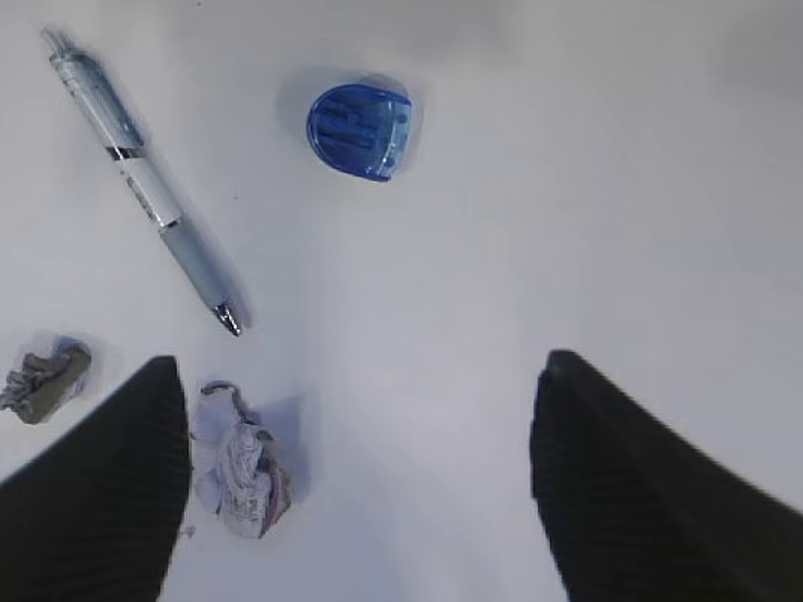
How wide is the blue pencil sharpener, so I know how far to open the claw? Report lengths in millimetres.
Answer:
From the image, the width of the blue pencil sharpener is estimated at 41 mm.
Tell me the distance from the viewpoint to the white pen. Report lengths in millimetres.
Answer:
The depth at the white pen is 303 mm.
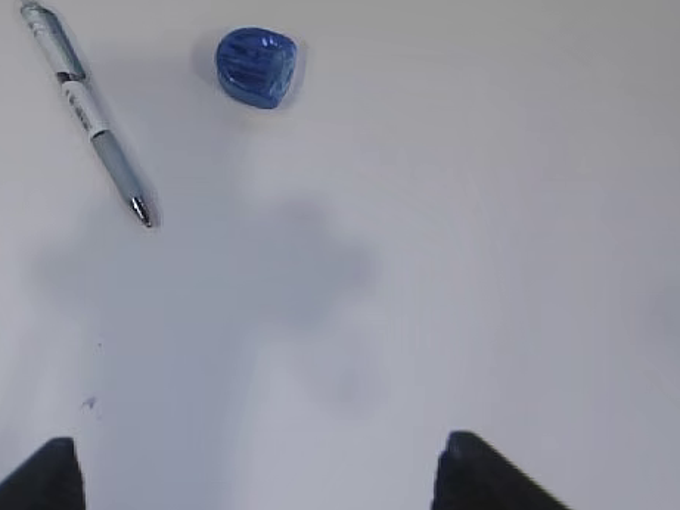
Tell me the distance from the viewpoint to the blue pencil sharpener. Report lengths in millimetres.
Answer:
The depth at the blue pencil sharpener is 380 mm.
